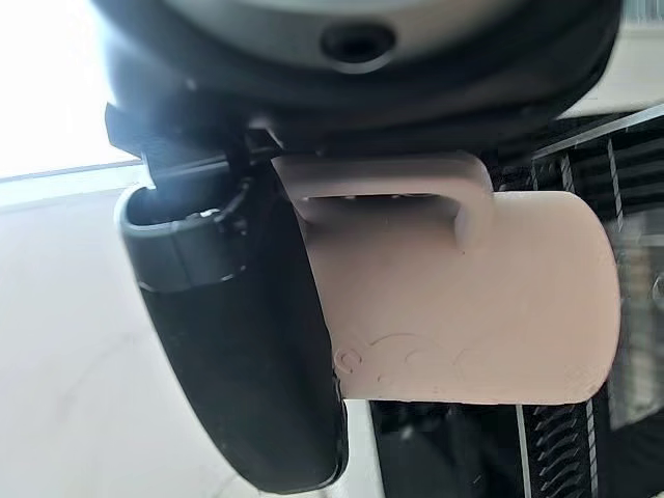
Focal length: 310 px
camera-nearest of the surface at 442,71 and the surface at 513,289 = surface at 442,71
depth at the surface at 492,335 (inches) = 3.7
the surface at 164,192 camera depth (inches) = 2.1
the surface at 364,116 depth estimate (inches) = 2.0
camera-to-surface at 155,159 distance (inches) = 2.1
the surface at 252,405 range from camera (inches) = 2.4
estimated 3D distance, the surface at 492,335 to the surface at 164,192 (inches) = 3.7
